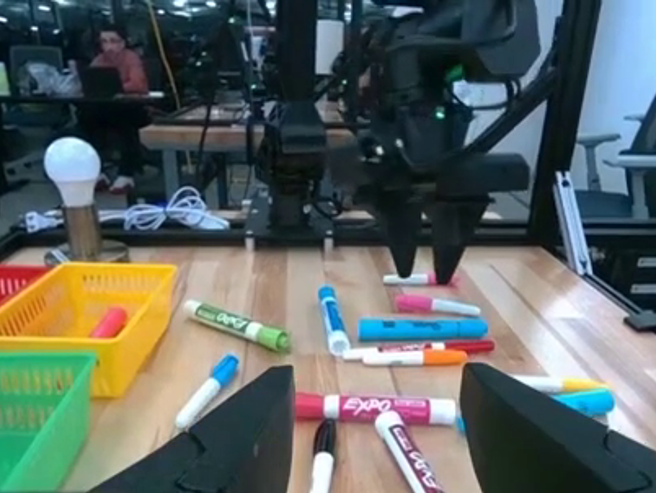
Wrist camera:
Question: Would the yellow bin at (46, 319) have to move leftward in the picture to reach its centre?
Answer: no

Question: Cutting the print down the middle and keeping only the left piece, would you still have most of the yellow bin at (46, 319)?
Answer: yes

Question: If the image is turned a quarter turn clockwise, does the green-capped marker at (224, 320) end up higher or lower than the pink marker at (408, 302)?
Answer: higher

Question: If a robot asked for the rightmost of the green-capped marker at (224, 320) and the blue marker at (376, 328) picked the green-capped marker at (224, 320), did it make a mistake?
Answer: yes

